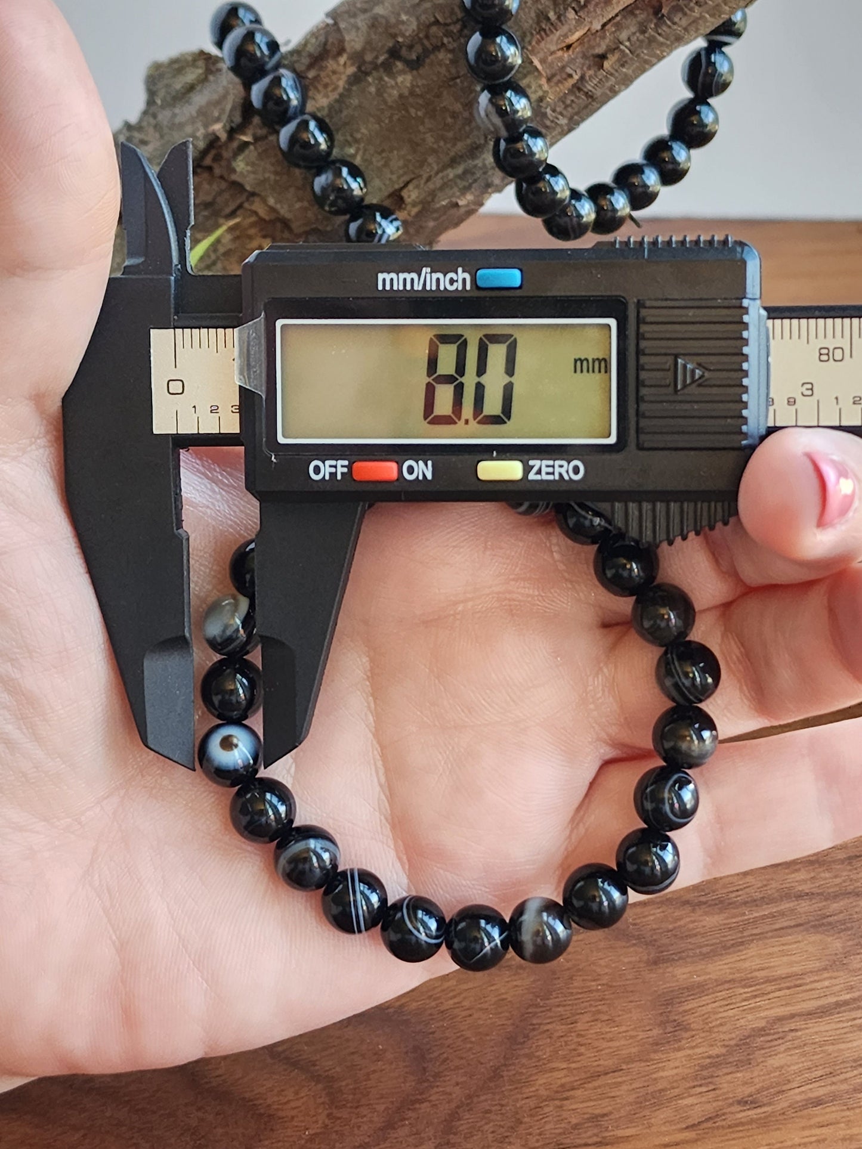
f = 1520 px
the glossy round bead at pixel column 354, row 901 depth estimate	188 mm.
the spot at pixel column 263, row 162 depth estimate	205 mm.
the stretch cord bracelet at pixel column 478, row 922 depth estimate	188 mm.
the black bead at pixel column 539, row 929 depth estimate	187 mm.
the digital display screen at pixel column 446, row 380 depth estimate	178 mm.
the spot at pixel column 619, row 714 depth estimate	197 mm.
